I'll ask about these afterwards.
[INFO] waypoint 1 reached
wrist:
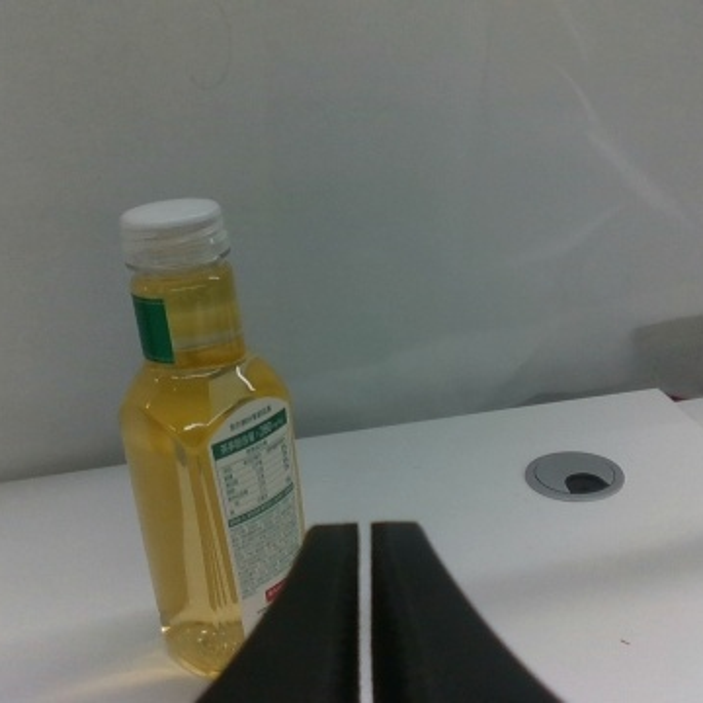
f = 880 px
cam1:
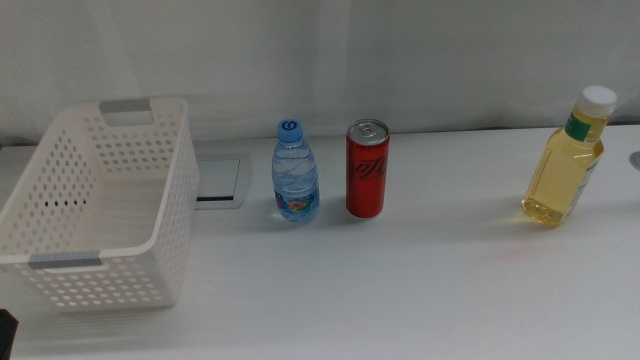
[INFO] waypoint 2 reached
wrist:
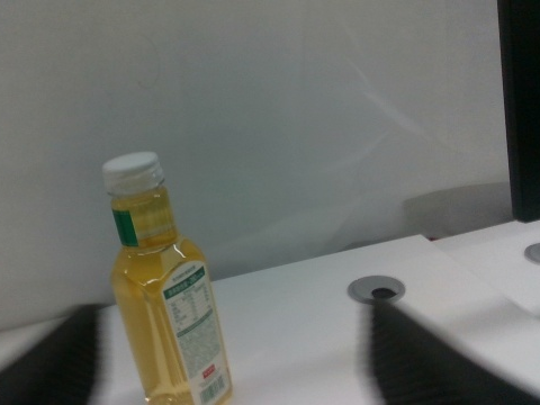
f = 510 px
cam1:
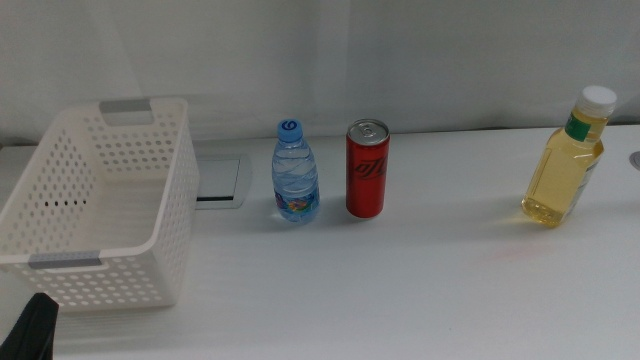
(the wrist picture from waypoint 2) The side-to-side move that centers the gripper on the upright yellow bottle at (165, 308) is 42 millimetres left.
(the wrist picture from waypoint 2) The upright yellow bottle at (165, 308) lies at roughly 346 millimetres from the camera.
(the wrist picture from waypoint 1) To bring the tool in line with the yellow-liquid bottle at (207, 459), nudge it left.
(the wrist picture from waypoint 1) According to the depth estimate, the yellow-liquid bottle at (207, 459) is 338 millimetres from the camera.
